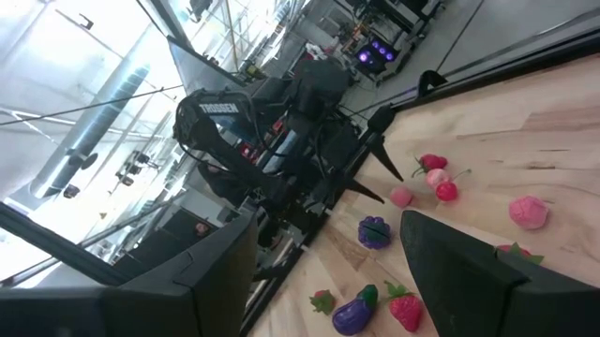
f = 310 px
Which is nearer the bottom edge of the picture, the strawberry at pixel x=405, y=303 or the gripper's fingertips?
the strawberry at pixel x=405, y=303
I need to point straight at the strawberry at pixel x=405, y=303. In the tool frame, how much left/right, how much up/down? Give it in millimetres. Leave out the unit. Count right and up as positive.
(96, -183)
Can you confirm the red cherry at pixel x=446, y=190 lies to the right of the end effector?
yep
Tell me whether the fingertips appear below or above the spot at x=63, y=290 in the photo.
above
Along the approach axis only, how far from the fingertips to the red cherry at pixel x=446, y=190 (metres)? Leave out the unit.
0.249
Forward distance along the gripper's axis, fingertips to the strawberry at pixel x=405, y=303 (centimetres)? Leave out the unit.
14.8
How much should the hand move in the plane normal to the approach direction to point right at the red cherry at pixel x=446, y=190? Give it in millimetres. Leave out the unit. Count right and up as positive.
(169, -101)
